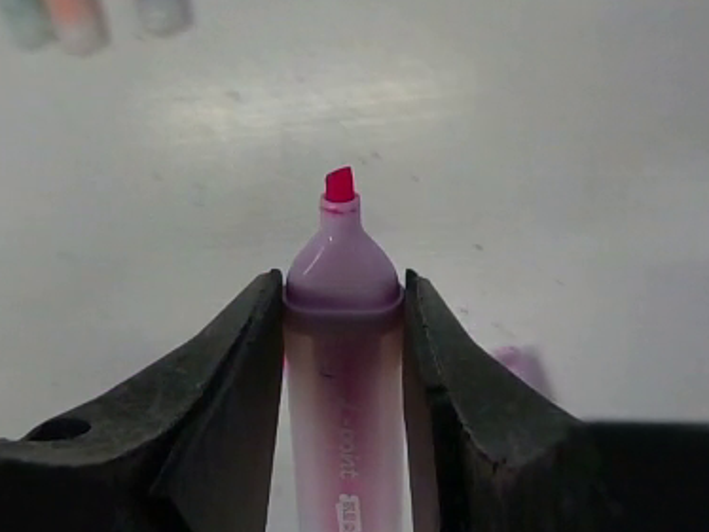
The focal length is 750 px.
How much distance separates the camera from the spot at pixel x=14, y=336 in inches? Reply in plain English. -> Around 18 in.
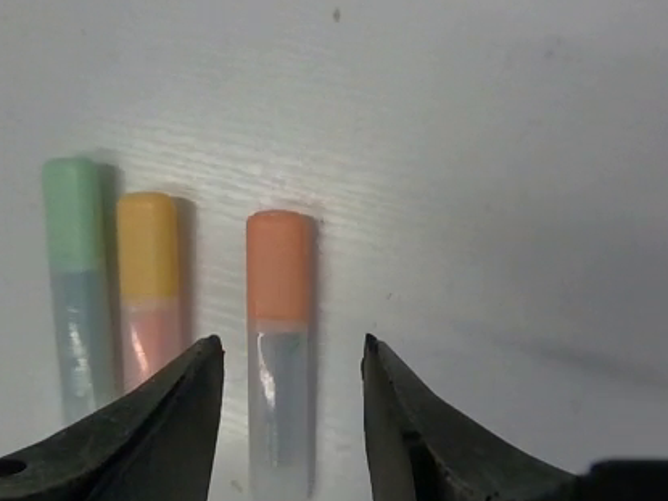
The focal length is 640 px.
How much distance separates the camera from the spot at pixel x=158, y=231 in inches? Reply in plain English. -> Around 10 in.
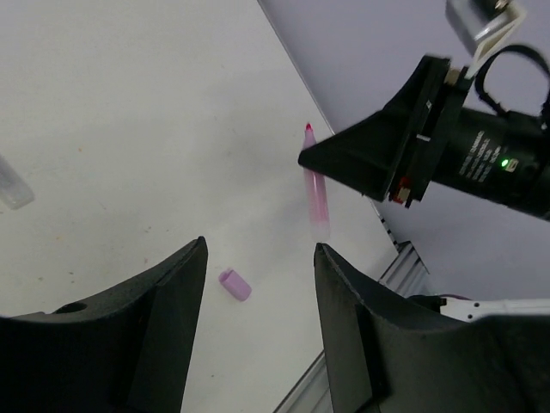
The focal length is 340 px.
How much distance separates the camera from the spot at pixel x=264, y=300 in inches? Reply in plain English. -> Around 19 in.
